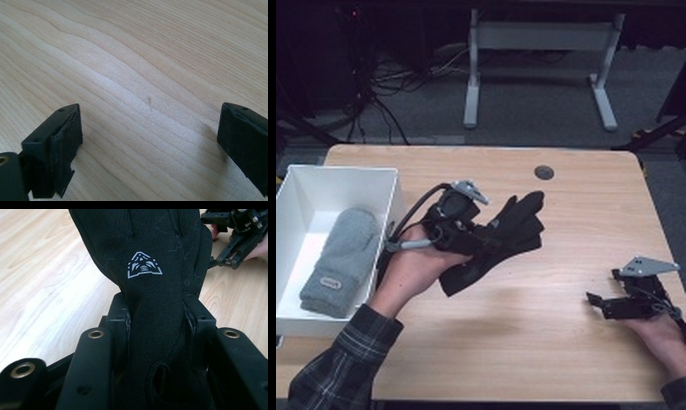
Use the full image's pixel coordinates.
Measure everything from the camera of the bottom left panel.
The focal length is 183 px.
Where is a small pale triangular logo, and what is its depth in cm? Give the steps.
Pixel: (144, 266)
Edge pixels: (128, 265), (156, 262)
Size in the image = sqrt((156 - 128)^2 + (265 - 262)^2) = 28 px
Real size ≈ 1.5 cm
Distance = focal length * real size / size in the image = 183 * 1.5 / 28 = 9.8 cm
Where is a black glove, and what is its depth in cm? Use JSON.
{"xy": [148, 255], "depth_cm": 10.0}
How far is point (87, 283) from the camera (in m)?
0.285
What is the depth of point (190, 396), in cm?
8.5
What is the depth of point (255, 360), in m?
0.061
